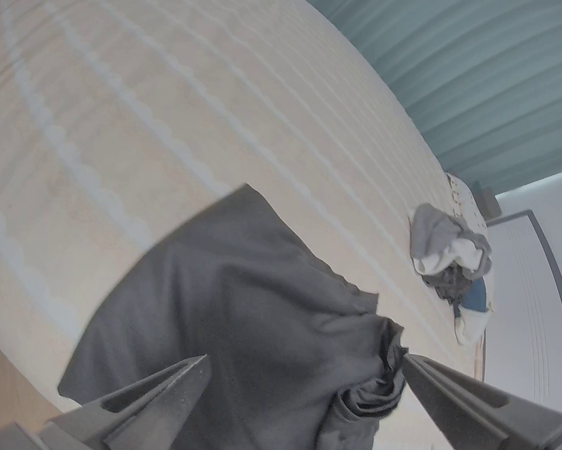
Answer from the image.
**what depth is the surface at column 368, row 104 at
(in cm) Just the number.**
54.6

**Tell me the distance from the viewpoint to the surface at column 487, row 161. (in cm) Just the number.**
107.5

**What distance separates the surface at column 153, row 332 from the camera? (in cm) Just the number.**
11.0

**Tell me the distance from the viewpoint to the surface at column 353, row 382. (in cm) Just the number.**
16.2

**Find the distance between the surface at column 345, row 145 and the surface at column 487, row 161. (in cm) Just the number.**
157.4

